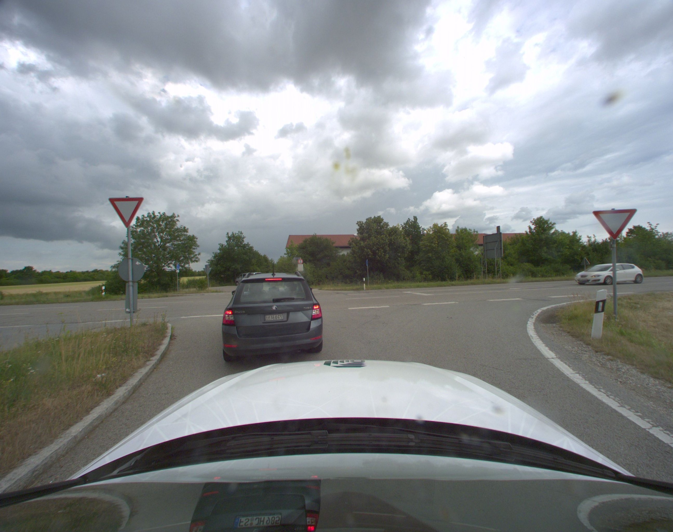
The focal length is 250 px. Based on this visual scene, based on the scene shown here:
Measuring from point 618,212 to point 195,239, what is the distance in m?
33.8

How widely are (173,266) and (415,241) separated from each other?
31782 mm

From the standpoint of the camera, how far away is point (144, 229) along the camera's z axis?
87.5ft

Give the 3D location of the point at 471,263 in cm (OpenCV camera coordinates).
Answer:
(1591, -12, 3064)

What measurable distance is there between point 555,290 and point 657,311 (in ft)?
23.8

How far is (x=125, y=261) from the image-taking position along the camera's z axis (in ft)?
79.1

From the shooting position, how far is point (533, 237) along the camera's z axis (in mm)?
34546

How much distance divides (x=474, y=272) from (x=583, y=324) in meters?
27.3

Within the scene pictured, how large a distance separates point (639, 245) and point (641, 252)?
337 inches

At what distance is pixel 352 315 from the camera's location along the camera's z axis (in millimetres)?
8179

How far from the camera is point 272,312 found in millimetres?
3705

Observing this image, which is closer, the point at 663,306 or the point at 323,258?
the point at 663,306

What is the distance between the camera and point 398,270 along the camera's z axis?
3366cm

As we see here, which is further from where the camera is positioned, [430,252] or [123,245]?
[430,252]

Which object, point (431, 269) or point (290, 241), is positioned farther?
point (290, 241)

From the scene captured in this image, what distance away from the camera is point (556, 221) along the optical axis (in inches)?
1345

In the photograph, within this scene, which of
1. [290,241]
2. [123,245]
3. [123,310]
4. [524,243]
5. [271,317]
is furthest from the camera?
[290,241]

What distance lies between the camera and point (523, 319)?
681 cm

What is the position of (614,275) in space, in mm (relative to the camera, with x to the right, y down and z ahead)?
(18796, 726, 17308)

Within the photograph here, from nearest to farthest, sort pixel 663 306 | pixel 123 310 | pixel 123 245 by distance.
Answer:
1. pixel 663 306
2. pixel 123 310
3. pixel 123 245

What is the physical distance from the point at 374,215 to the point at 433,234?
7.86m

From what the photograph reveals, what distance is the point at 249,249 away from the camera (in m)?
42.9

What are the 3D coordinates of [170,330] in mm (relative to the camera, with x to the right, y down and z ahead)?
(-4168, 1580, 6150)
